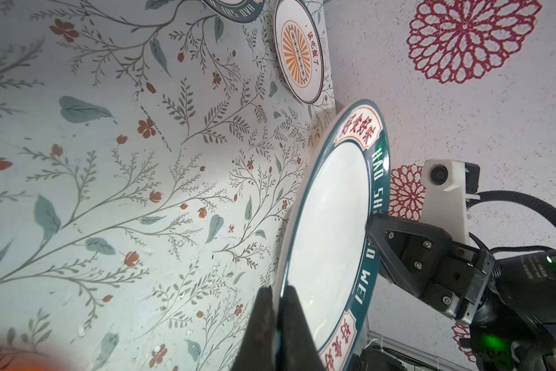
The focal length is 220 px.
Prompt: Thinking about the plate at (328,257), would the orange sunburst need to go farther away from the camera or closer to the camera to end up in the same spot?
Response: Closer

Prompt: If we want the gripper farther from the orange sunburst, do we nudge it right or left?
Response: Left

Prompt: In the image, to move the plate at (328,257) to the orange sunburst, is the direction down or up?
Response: Up

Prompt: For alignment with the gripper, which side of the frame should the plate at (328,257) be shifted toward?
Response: Left

